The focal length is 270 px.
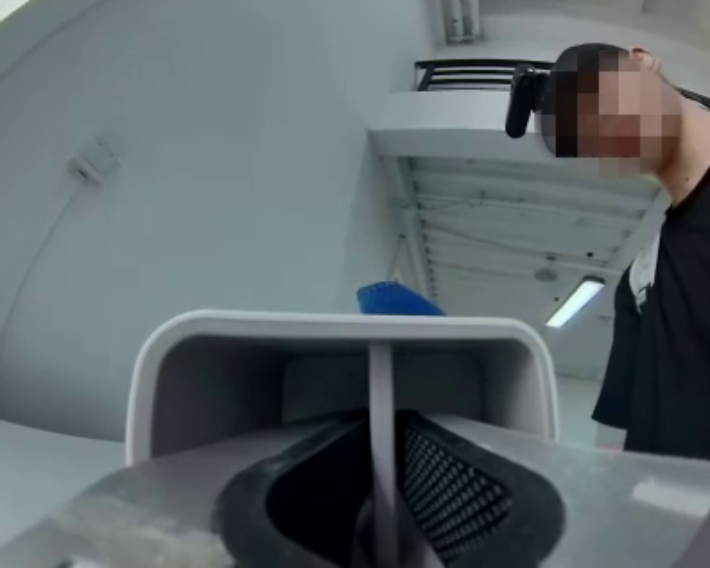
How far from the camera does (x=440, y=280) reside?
3117 mm

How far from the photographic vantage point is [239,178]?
768 mm

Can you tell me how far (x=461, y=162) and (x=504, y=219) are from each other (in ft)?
2.07

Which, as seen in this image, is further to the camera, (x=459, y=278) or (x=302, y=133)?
(x=459, y=278)

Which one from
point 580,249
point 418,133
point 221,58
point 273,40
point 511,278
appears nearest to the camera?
point 221,58

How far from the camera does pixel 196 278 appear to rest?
716mm

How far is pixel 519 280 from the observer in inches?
100.36

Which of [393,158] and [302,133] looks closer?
[302,133]

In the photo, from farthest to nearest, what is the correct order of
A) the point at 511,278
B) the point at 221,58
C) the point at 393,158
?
1. the point at 511,278
2. the point at 393,158
3. the point at 221,58

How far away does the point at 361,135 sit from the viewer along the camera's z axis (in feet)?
4.38

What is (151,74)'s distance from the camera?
1.480 ft

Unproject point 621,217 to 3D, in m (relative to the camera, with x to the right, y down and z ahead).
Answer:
(1.933, -0.473, 1.421)

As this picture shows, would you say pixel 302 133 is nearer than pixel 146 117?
No

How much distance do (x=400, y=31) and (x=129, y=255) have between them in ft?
6.89

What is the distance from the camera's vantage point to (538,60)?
1647 mm

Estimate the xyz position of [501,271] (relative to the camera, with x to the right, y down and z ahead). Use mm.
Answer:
(1489, -121, 2535)

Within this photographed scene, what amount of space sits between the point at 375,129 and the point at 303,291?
0.98 m

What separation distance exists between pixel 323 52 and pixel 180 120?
72.6cm

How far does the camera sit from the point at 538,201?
1.65m

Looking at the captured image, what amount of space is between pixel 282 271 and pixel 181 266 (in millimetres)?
414

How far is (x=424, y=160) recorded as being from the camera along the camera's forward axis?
1729 millimetres

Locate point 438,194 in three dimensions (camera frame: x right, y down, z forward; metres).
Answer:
(0.640, -0.694, 1.961)

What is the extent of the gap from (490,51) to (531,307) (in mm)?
2872
